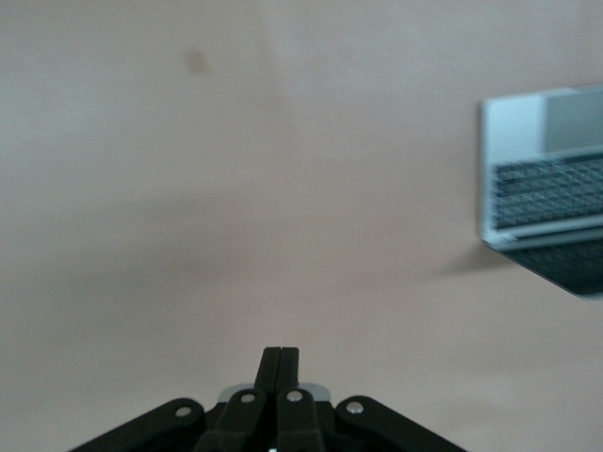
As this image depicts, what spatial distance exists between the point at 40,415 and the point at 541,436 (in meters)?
0.918

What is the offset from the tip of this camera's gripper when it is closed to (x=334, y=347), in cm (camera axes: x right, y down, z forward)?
(6.0, 13.6, 44.8)

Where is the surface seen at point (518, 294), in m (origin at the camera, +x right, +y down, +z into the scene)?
(0.355, 0.106, 0.601)

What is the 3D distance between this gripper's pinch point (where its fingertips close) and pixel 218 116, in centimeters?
40.5

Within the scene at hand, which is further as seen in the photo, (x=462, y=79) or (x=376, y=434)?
(x=462, y=79)

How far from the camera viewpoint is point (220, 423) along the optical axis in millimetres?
103

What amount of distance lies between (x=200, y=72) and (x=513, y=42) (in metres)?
0.415

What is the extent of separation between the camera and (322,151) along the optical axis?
512 mm

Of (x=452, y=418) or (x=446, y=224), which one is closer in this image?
(x=446, y=224)

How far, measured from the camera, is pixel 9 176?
49.9cm

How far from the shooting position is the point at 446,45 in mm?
478

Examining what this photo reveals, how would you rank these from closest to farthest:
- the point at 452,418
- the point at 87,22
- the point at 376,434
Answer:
the point at 376,434, the point at 87,22, the point at 452,418

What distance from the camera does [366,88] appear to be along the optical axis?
19.25 inches

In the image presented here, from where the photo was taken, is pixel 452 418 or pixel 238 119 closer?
pixel 238 119

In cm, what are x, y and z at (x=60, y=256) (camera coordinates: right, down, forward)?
(-36.2, 3.9, 53.8)

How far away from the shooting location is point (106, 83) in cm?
47.0

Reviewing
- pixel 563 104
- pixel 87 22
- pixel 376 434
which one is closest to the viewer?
pixel 376 434

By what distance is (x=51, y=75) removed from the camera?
18.25 inches

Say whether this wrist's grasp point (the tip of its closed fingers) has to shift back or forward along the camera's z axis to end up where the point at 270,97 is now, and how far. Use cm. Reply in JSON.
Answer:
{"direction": "forward", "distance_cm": 32.2}

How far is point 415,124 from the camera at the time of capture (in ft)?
1.665

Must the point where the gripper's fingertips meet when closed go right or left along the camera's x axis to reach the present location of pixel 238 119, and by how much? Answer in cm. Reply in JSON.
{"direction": "left", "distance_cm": 7.8}

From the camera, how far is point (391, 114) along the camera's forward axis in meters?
0.501

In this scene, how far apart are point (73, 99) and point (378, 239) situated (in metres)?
0.462

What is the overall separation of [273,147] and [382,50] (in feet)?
0.626

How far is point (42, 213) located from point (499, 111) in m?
0.661

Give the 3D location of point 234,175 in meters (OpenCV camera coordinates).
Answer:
(-0.099, -0.077, 0.516)

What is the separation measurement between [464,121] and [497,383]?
47.3 centimetres
